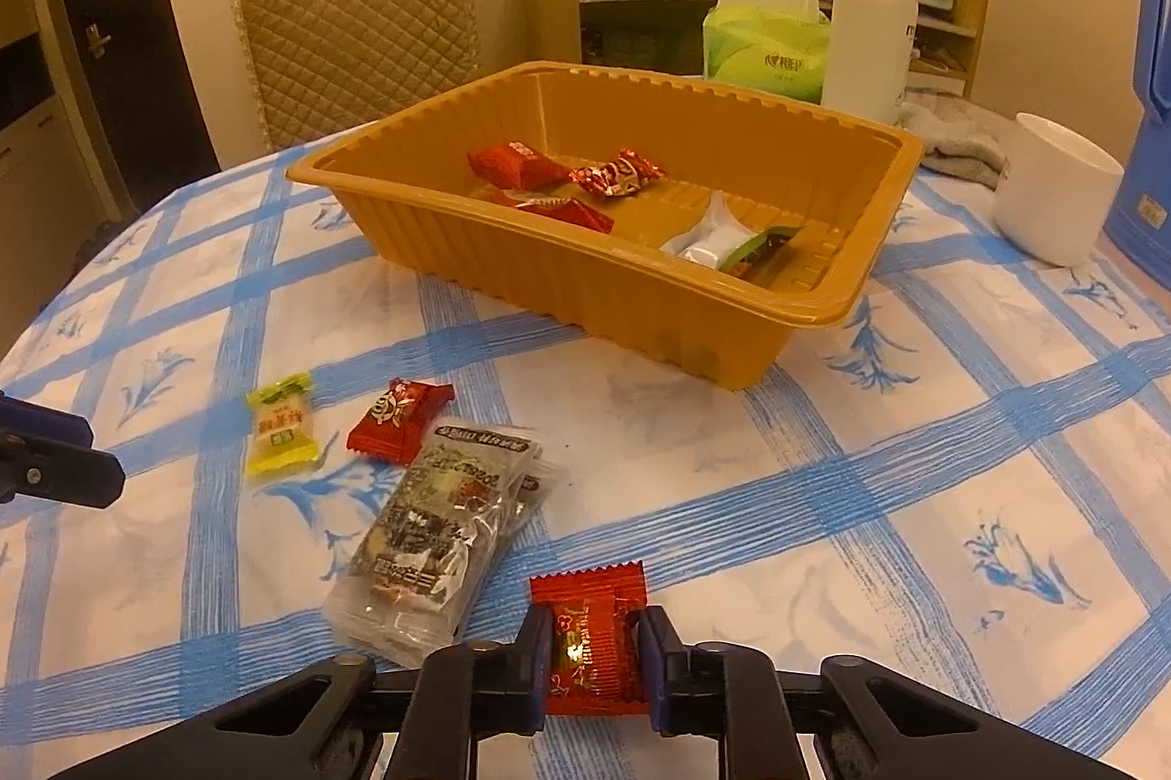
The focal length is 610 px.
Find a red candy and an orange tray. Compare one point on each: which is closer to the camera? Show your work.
Red candy: at (392, 428), depth ≈ 21.1 cm
Orange tray: at (833, 175), depth ≈ 29.4 cm
Comparison: 21.1 < 29.4
Closer to the camera: red candy
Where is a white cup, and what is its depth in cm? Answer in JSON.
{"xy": [1058, 186], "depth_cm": 26.0}
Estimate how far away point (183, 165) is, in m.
2.14
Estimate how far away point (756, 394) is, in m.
0.23
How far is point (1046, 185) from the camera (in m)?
0.27
